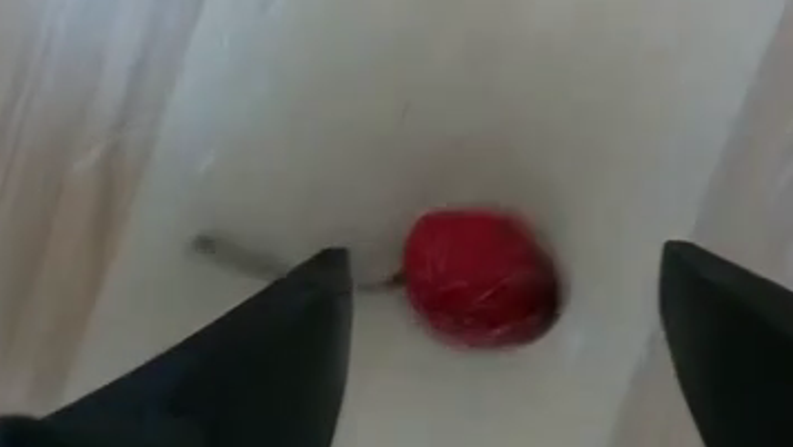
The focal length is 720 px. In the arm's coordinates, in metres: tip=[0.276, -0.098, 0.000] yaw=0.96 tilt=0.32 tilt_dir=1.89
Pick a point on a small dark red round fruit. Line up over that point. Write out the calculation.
Small dark red round fruit: at (480, 274)
Spot straight below the gripper: (502, 277)
Offset right in the image ≈ -0.005 m
Offset up in the image ≈ 0.002 m
Image right, in the arm's axes = (cos(yaw), sin(yaw)) = (cos(0.96), sin(0.96)) = (0.574, 0.819)
Image up, in the arm's axes = (-sin(yaw), cos(yaw)) = (-0.819, 0.574)
Move = offset right × image right + offset up × image up = -0.005 × (0.574, 0.819) + 0.002 × (-0.819, 0.574) = (-0.005, -0.003) m
Goal = tip + move = (0.276, -0.098) + (-0.005, -0.003) = (0.271, -0.101) m
Distance to move = √((-0.005)² + (-0.003)²) = 0.006 m
Lined up before the move (within 0.02 m)? 0.006 < 0.02, so yes
